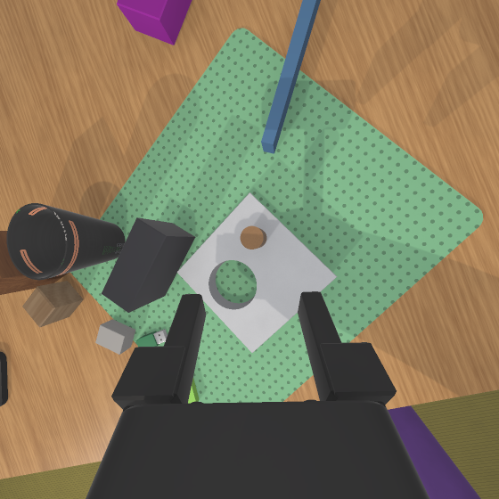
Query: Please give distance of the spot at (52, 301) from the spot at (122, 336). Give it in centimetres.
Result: 8
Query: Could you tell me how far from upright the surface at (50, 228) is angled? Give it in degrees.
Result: 8
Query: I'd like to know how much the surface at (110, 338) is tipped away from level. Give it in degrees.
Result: 0
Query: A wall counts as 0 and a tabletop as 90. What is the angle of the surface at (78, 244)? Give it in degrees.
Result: 8
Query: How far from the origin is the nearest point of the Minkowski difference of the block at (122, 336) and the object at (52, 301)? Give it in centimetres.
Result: 5
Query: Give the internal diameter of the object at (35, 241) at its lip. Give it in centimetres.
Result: 6
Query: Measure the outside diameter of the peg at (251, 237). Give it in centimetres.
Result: 2
